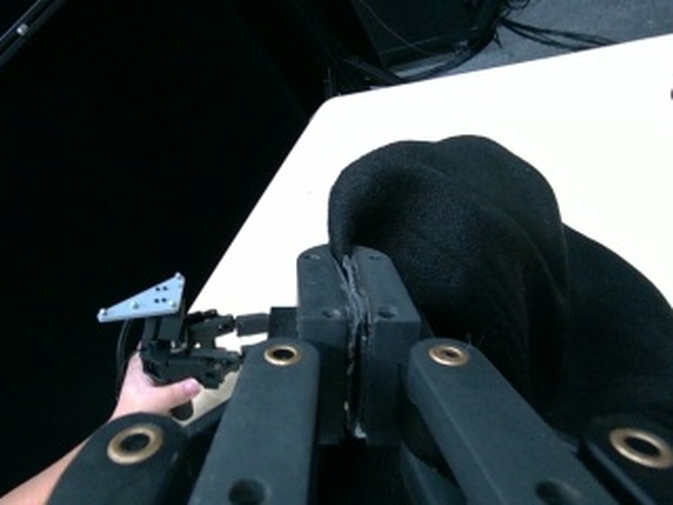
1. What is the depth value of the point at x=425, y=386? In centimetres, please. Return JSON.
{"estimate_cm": 7}
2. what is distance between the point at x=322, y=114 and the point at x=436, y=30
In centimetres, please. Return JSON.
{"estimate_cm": 125}
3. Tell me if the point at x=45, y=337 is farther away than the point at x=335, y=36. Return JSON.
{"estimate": false}
